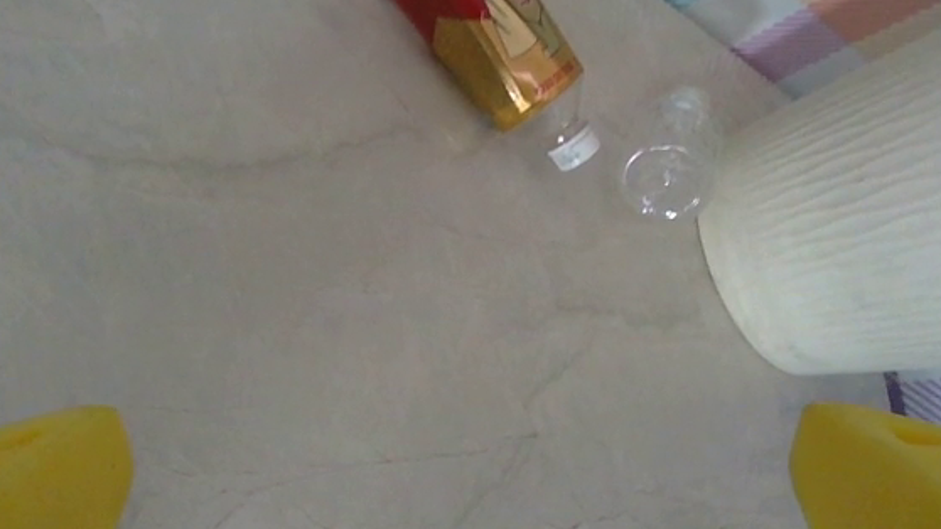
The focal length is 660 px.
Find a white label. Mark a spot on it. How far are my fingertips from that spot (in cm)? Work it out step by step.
Where the fingertips would meet: at (459, 441), depth ≈ 9.3 cm
White label: at (574, 154), depth ≈ 40.6 cm
Forward = object depth - fingertip depth = 40.6 - 9.3 = 31.3 cm
Right of the fingertips ≈ 7.3 cm
Down from the fingertips ≈ -5.8 cm
Distance = sqrt(forward^2 + right^2 + down^2) = sqrt(31.3^2 + 7.3^2 + (-5.8)^2) = 32.7 cm
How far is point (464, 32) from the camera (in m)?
0.378
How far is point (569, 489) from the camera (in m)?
0.367
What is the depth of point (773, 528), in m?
0.468
